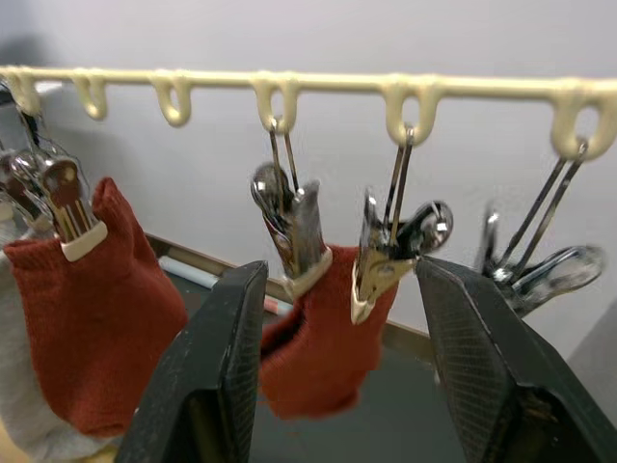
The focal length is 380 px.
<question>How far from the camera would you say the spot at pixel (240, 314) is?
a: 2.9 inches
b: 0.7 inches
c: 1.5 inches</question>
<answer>a</answer>
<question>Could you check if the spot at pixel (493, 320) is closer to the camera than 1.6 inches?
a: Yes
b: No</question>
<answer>b</answer>
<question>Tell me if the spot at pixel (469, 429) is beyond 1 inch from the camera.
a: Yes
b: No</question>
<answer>a</answer>
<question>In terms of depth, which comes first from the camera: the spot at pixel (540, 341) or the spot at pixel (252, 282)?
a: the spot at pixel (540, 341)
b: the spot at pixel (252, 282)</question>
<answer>a</answer>
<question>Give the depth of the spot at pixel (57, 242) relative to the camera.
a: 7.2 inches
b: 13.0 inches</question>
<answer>a</answer>
